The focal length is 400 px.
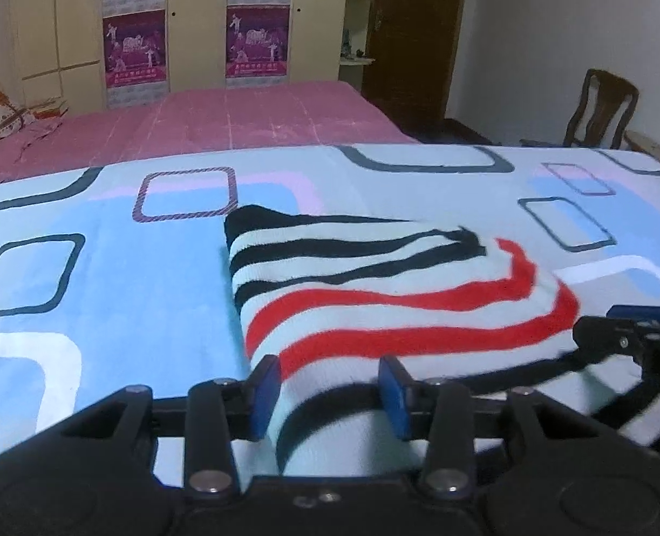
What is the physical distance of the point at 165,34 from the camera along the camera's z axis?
1.940 meters

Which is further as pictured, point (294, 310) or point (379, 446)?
point (294, 310)

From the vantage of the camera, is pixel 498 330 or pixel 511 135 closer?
pixel 498 330

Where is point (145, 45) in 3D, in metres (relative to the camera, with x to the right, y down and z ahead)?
(-1.100, -1.328, 1.936)

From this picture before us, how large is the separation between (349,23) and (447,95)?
114.9 centimetres

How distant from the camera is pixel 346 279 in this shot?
242 mm

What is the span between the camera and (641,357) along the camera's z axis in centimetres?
12.5

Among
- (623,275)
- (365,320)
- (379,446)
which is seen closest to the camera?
(379,446)

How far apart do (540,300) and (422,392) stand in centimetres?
17.2

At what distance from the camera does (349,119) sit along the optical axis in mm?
1415

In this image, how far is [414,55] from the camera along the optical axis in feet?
9.596

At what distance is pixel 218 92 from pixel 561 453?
196.7cm

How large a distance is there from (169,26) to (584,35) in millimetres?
2536

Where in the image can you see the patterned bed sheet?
[70,282]

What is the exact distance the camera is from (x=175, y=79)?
212.4cm

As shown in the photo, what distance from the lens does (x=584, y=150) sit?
67.4cm

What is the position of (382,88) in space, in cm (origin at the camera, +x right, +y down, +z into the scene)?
(42.4, -145.6, 301.5)

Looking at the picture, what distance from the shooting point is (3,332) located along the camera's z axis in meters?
0.221
